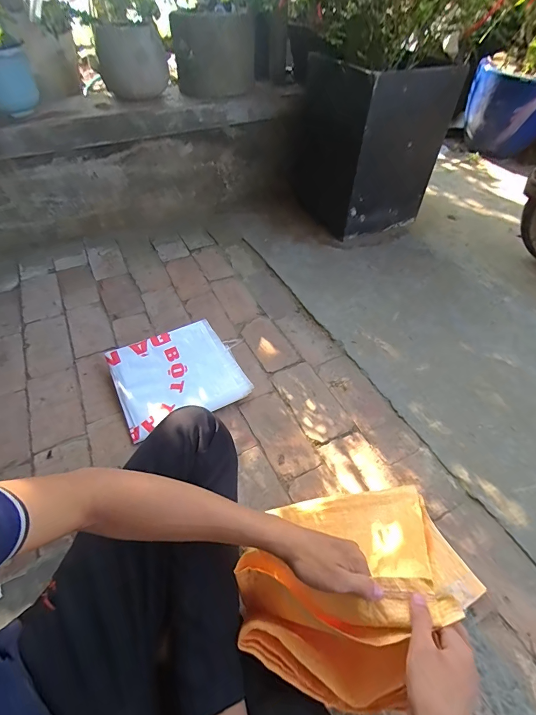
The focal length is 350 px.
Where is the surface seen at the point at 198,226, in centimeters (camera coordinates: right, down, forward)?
(-26.7, -50.4, 134.6)

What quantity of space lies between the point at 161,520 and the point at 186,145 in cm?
118.0

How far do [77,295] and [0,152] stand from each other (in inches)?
16.37

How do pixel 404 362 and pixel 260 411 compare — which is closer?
pixel 260 411

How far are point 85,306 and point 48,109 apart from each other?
53.9 centimetres

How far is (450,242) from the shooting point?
4.238 ft

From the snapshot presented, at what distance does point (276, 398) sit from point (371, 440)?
224mm

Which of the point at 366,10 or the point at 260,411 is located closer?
the point at 260,411

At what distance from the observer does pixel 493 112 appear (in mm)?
1696

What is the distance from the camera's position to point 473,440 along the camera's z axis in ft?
2.376

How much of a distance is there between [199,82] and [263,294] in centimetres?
67.7

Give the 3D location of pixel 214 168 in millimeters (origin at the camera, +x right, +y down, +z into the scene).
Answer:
(-191, -675, 1244)

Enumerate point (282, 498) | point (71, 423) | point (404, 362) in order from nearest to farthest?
point (282, 498) < point (71, 423) < point (404, 362)

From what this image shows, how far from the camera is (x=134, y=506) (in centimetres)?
36.9

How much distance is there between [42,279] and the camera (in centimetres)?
107.8

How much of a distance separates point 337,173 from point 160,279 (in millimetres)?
704

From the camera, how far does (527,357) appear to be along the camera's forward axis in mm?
877

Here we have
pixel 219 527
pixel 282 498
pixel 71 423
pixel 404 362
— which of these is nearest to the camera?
pixel 219 527

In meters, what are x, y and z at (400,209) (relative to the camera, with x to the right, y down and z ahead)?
(0.465, -0.520, 1.228)

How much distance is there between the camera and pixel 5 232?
3.695ft

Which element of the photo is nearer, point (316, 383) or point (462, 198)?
point (316, 383)

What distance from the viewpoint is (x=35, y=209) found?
3.651 ft

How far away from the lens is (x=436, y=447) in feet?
2.362
